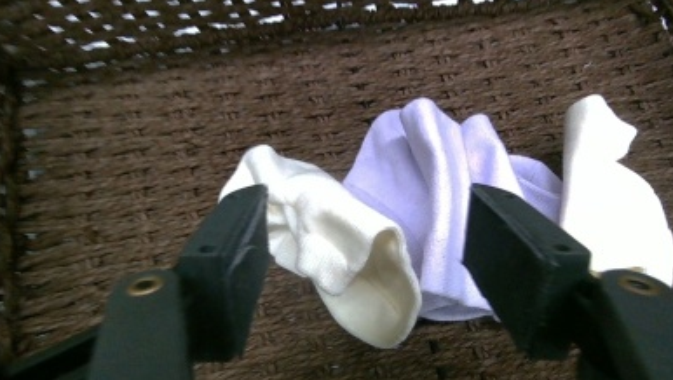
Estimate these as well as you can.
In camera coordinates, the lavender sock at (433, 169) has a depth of 15 centimetres.
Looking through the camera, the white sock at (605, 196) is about 16 centimetres away.
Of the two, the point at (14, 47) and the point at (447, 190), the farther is the point at (14, 47).
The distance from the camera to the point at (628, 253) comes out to 14 centimetres.
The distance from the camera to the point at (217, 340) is 7 centimetres.
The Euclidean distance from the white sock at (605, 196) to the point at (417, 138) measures 8 centimetres.
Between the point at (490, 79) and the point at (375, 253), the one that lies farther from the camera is the point at (490, 79).
